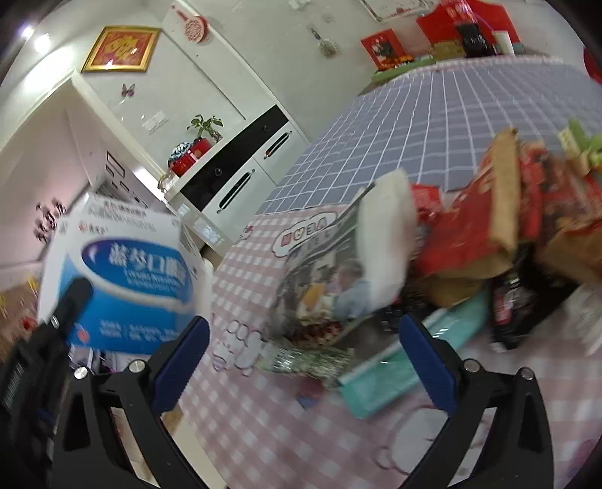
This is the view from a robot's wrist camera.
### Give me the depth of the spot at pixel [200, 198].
101 centimetres

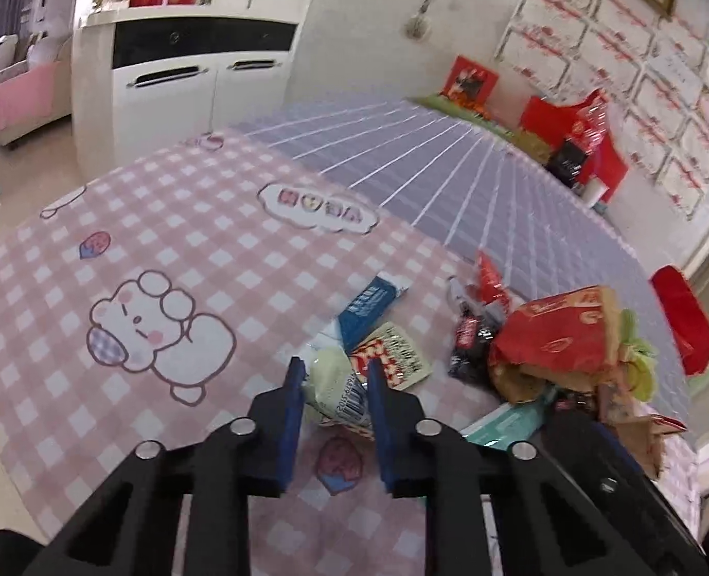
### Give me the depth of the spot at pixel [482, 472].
7 centimetres

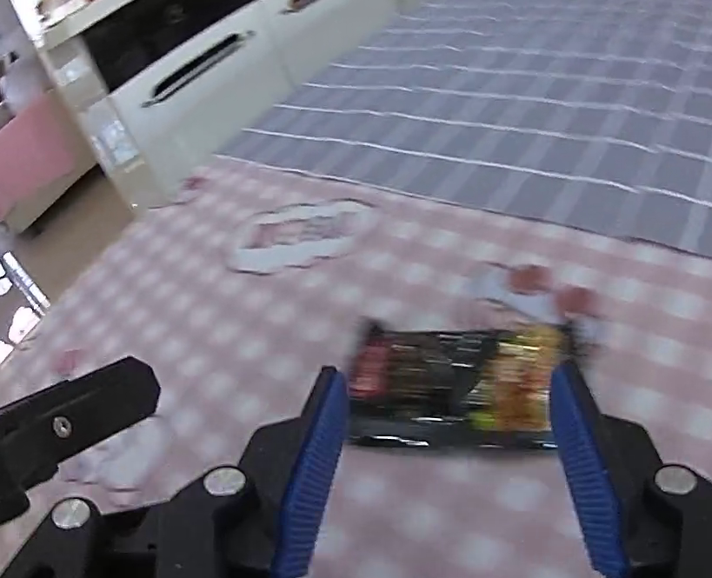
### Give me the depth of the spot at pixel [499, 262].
24 centimetres

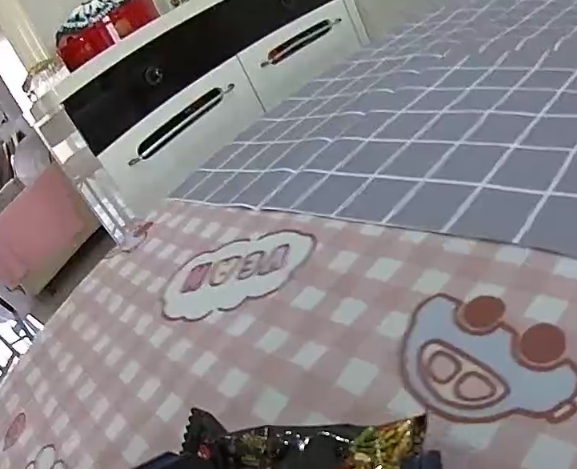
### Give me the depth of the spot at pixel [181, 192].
40 centimetres

